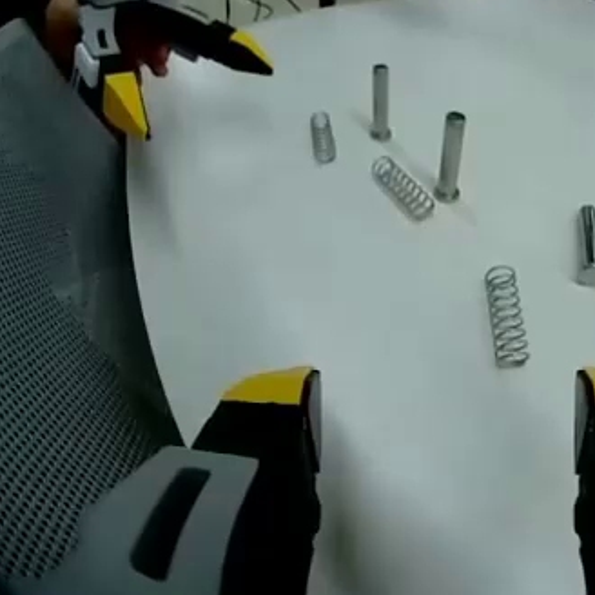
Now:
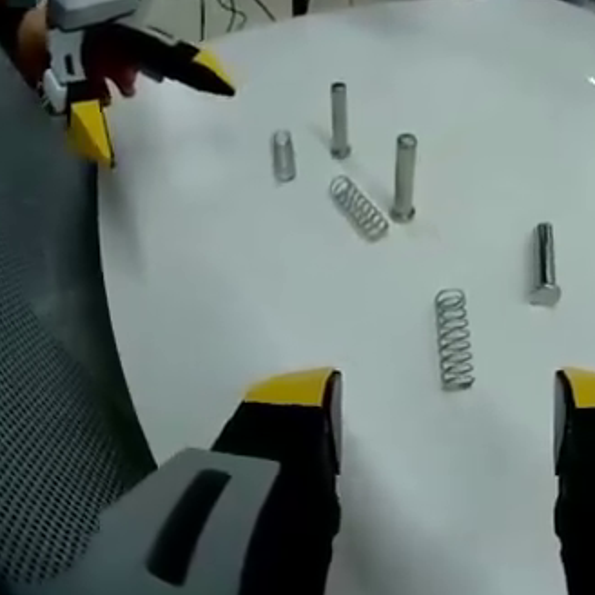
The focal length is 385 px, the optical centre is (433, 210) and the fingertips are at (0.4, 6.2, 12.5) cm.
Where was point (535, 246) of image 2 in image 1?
[580, 227]
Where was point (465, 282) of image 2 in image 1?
[514, 260]
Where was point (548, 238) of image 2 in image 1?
[593, 220]
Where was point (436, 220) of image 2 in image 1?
[480, 201]
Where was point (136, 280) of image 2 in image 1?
[170, 255]
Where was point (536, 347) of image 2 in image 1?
[583, 330]
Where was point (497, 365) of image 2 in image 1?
[548, 344]
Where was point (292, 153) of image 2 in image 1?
[332, 135]
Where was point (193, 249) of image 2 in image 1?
[230, 227]
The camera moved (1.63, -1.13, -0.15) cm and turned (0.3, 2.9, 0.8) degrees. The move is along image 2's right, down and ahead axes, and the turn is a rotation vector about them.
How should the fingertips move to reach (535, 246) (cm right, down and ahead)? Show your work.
Same point in image 1: (580, 227)
Lens distortion: too large to triangulate
Depth by eye ≈ 23.6 cm
Right of the camera ≈ 6.4 cm
Down from the camera ≈ 2.3 cm
From the fingertips = (right, down, depth) - fingertips = (6.4, 2.3, 23.6) - (0.4, 6.2, 12.5) = (6.0, -3.9, 11.1) cm
Between the fingers? no
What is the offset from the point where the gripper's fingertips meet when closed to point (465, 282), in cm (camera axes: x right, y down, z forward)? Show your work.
Same point in image 1: (514, 260)
Lens distortion: small
Corrected for the turn = (514, 260) rotated by (-0.3, -2.9, -0.8) degrees = (495, 261)
Disparity in x = 495 - 465 = 30 px
Pixels from centre = 495 - 433 = 62 px
Depth = (focal length · move right - pixels from centre · move ahead) / disparity = (385 · 1.63 - 62 · (-0.15)) / 30 = (627.55 - (-9.3)) / 30 = 636.85 / 30 = 21.2 cm
Right of the camera = (x - centre x) · depth / focal length = (465 - 433) · 21.2 / 385 = 1.8 cm
Down from the camera = (y - centre y) · depth / focal length = (282 - 210) · 21.2 / 385 = 4.0 cm
From the fingertips = (right, down, depth) - fingertips = (1.8, 4.0, 21.2) - (0.4, 6.2, 12.5) = (1.4, -2.2, 8.7) cm
Between the fingers? no
